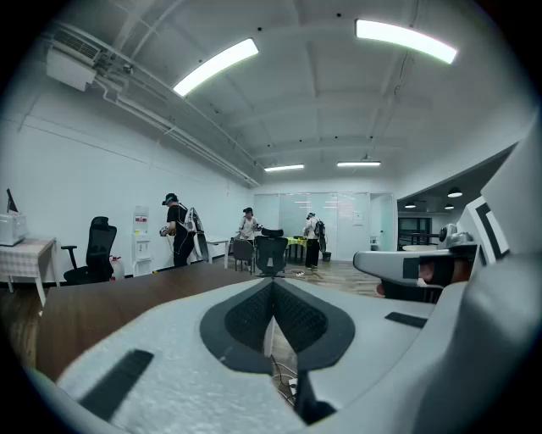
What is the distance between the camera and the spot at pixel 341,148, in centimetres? The camera is 350.3 cm from the spot at pixel 341,148.
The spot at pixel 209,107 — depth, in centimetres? About 233.0 cm.
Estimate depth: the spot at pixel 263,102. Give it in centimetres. Its depth is about 232.5 cm.
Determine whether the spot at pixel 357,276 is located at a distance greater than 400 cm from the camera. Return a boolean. False
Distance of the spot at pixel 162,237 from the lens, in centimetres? About 203.9 cm.
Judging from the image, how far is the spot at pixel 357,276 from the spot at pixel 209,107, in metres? Estimated: 5.253 m.
